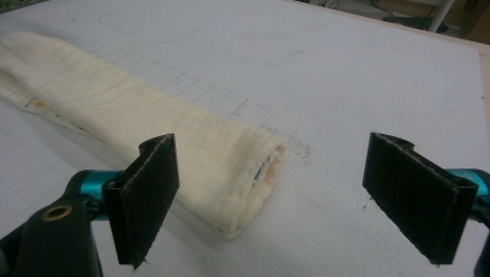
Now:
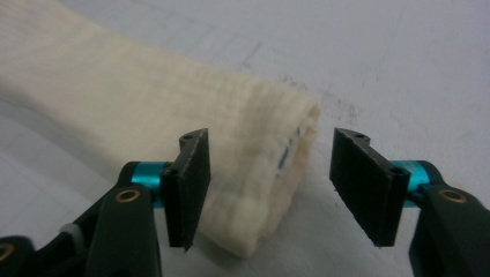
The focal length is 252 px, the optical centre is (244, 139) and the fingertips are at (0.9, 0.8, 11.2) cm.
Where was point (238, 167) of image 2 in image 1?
[227, 181]
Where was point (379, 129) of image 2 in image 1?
[325, 163]
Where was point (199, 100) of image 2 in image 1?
[205, 136]
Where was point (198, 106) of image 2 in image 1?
[204, 140]
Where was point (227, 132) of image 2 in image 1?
[223, 158]
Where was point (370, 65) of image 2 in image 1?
[323, 119]
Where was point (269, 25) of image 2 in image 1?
[254, 87]
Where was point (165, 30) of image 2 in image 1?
[178, 85]
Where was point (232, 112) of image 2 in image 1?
[227, 145]
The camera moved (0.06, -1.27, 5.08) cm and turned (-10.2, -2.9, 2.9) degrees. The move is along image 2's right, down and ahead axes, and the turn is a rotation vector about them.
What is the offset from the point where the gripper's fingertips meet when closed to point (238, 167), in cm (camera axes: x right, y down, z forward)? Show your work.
In image 1: (227, 181)
Lens distortion: small
With the camera's turn undone = (227, 181) rotated by (10.2, 2.9, -2.9) degrees = (241, 136)
Disparity in y = 136 - 167 = -31 px
Pixels from centre = 136 - 139 = -3 px
Depth = (focal length × move down - pixels from centre × move ahead) / disparity = (252 × (-1.27) - (-3) × 5.08) / (-31) = (-320.04 - (-15.24)) / (-31) = -304.8 / (-31) = 9.8 cm
Right of the camera = (x - centre x) × depth / focal length = (238 - 244) × 9.8 / 252 = -0.2 cm
Down from the camera = (y - centre y) × depth / focal length = (167 - 139) × 9.8 / 252 = 1.1 cm
From the fingertips = (right, down, depth) - fingertips = (-0.2, 1.1, 9.8) - (0.9, 0.8, 11.2) = (-1.1, 0.3, -1.4) cm
Would the fingertips close on that exact spot? yes
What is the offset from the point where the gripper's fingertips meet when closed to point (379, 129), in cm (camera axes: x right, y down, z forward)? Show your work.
In image 1: (325, 163)
Lens distortion: small
With the camera's turn undone = (325, 163) rotated by (10.2, 2.9, -2.9) degrees = (339, 114)
Disparity in x = 339 - 379 = -40 px
Pixels from centre = 339 - 244 = 95 px
Depth = (focal length × move right - pixels from centre × move ahead) / disparity = (252 × 0.06 - 95 × 5.08) / (-40) = (15.12 - 482.6) / (-40) = -467.48 / (-40) = 11.7 cm
Right of the camera = (x - centre x) × depth / focal length = (379 - 244) × 11.7 / 252 = 6.3 cm
Down from the camera = (y - centre y) × depth / focal length = (129 - 139) × 11.7 / 252 = -0.5 cm
From the fingertips = (right, down, depth) - fingertips = (6.3, -0.5, 11.7) - (0.9, 0.8, 11.2) = (5.4, -1.3, 0.5) cm
Would the fingertips close on that exact spot? no
